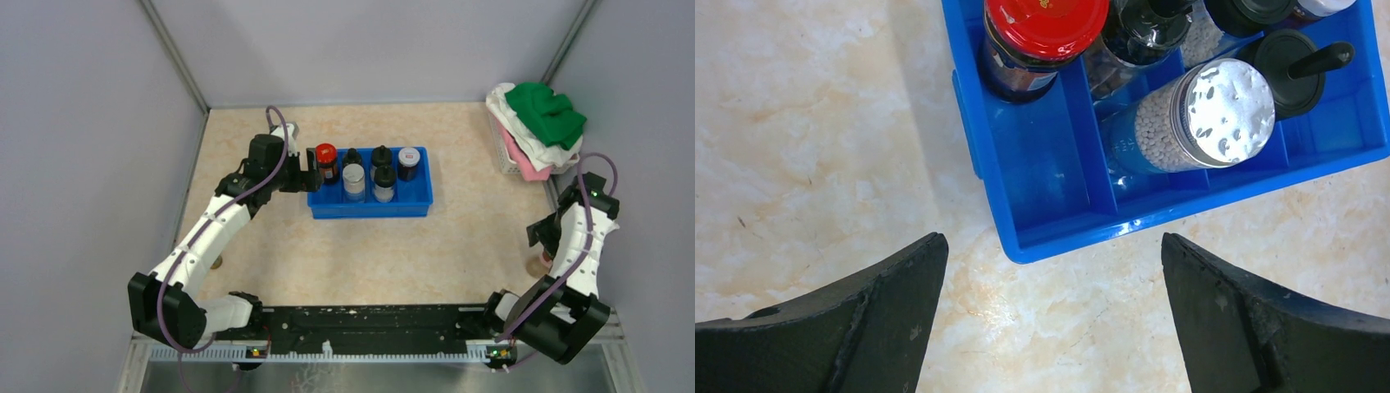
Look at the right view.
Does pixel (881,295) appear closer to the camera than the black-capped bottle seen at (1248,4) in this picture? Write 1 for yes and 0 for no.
1
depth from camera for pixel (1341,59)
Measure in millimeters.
215 mm.
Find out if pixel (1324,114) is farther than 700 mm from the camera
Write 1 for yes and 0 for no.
0
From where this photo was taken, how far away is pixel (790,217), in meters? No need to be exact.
0.29 m.
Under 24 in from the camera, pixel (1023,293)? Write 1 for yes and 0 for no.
1
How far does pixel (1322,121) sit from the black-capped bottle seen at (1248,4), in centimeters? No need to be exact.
19 cm.
